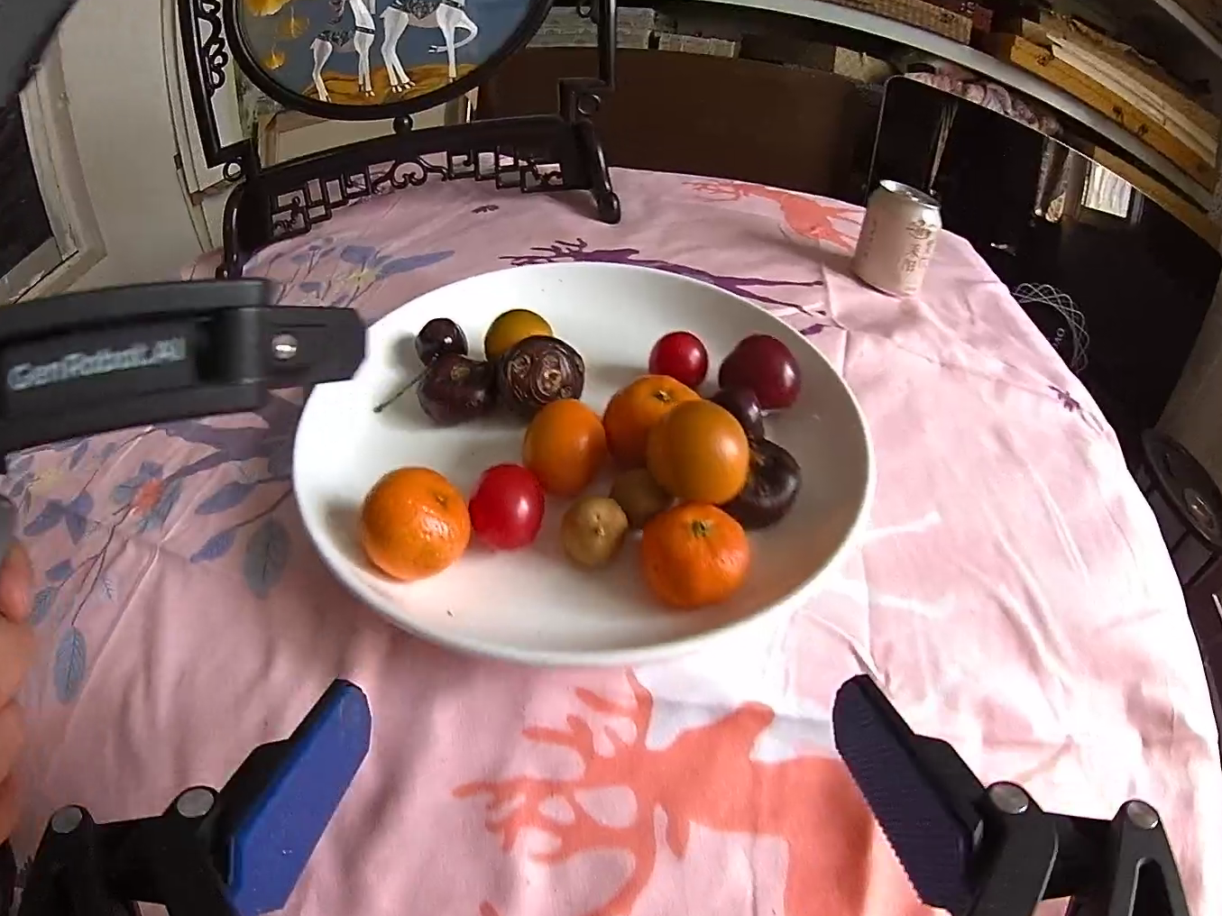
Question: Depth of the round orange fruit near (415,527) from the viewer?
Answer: Around 0.177 m.

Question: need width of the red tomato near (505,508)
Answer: Around 0.027 m, I'd say.

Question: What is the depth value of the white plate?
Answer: Around 0.200 m.

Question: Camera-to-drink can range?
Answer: Depth: 0.344 m.

